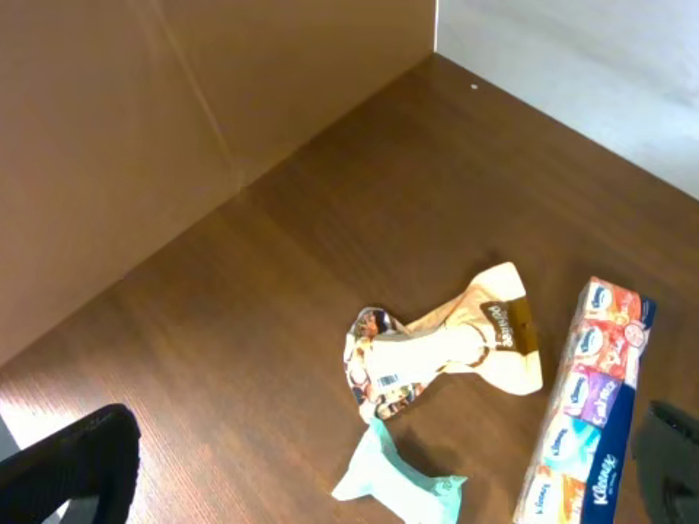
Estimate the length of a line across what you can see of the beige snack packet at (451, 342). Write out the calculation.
Actual size ≈ 21.4 cm
Endpoints: (345, 366), (532, 325)
Apparent size = √((532 - 345)² + (366 - 325)²) = 191 px
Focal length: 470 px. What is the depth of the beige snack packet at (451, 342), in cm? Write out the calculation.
Depth = focal length × actual size / apparent size = 470 × 21.4 / 191 = 52.7 cm
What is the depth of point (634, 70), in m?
0.597
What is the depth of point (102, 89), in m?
0.470
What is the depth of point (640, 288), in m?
0.583
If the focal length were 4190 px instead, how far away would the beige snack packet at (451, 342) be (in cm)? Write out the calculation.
Depth = focal length × actual size / apparent size = 4190 × 21.4 / 191 = 469.5 cm
